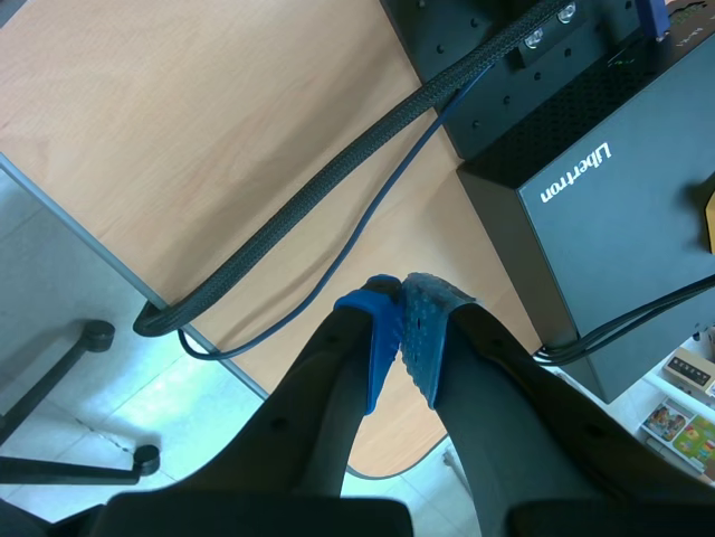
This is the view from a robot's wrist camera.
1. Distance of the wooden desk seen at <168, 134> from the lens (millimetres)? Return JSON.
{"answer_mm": 268}
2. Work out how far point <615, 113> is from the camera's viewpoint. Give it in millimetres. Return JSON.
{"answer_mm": 279}
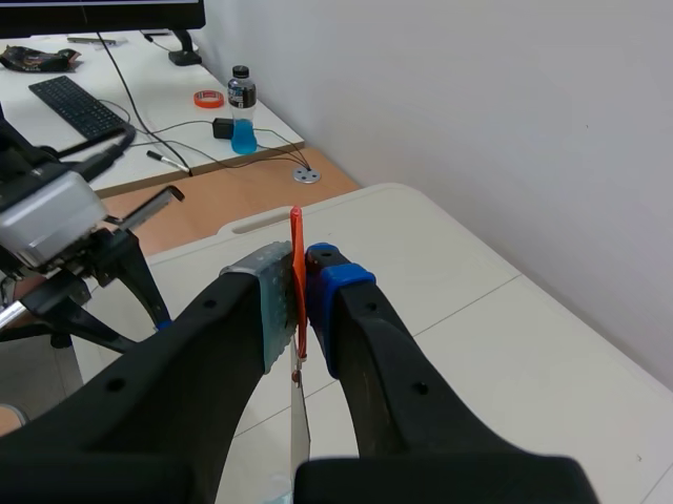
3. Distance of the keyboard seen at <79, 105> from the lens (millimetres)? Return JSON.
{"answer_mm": 1164}
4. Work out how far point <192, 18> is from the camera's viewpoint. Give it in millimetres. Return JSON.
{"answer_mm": 1272}
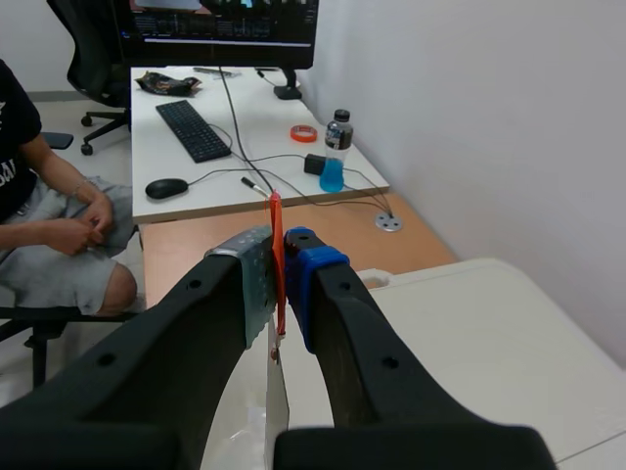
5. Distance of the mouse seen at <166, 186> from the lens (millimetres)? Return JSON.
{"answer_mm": 957}
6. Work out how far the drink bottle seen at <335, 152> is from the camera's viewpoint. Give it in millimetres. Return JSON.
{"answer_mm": 1005}
